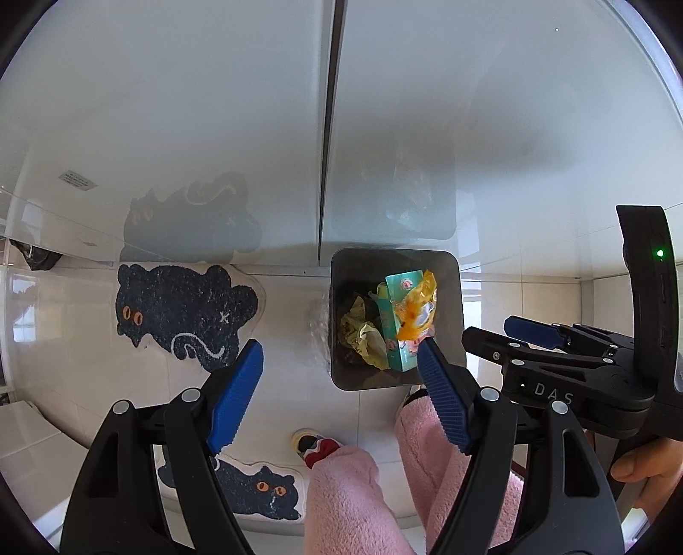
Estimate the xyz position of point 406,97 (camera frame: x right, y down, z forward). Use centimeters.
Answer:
(3.0, -8.1, 9.8)

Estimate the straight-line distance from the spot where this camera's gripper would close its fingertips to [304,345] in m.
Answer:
0.59

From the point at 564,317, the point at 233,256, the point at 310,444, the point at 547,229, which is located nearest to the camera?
the point at 547,229

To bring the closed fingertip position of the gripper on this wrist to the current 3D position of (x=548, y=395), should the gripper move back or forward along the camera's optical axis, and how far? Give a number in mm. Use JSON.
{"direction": "back", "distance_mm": 51}

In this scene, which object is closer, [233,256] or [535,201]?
[535,201]

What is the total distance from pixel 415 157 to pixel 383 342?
0.31 m

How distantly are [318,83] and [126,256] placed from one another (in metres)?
0.77

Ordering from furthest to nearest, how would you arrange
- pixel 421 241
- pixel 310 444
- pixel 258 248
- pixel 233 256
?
pixel 310 444, pixel 233 256, pixel 258 248, pixel 421 241

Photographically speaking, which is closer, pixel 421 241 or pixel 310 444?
pixel 421 241

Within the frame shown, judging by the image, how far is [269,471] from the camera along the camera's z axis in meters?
0.63

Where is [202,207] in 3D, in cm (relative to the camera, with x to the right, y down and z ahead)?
(-15.0, -7.2, 24.7)

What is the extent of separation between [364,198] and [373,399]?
63.9 cm

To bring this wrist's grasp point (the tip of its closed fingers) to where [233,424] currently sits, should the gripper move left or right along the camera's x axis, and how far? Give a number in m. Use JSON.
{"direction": "left", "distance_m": 0.037}

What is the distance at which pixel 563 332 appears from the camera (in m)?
0.14

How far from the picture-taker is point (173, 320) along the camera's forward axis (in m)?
0.66

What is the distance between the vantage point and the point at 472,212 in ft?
0.80

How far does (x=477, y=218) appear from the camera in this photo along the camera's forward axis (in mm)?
256

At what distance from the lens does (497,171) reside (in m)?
0.15

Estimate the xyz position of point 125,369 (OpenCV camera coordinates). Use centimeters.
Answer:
(-73.2, 32.0, 61.7)

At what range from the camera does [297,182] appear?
197mm

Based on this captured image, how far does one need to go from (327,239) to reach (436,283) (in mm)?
174

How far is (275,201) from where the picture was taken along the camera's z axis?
238 millimetres

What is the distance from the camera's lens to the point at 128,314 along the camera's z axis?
640mm

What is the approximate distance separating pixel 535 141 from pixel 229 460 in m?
0.97

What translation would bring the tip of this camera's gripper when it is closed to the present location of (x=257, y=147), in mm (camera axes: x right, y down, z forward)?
(-53, -114, 15)

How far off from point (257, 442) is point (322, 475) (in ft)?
1.16

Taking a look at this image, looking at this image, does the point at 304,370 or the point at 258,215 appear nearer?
the point at 258,215
